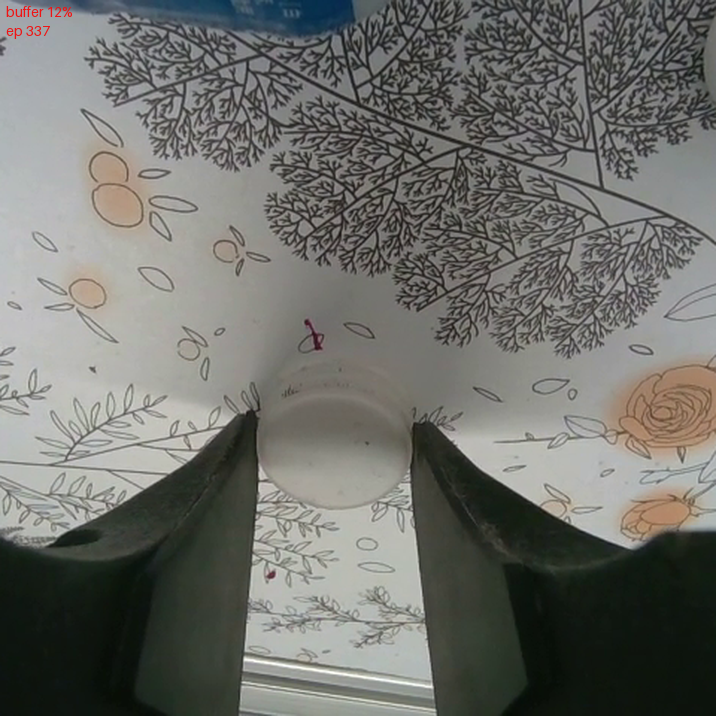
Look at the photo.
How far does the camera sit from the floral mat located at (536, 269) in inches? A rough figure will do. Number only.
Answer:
5
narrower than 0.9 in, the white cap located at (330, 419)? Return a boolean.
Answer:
False
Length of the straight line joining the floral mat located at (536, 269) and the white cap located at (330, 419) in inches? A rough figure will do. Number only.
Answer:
2
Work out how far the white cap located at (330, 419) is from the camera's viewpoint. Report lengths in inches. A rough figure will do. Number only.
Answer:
5
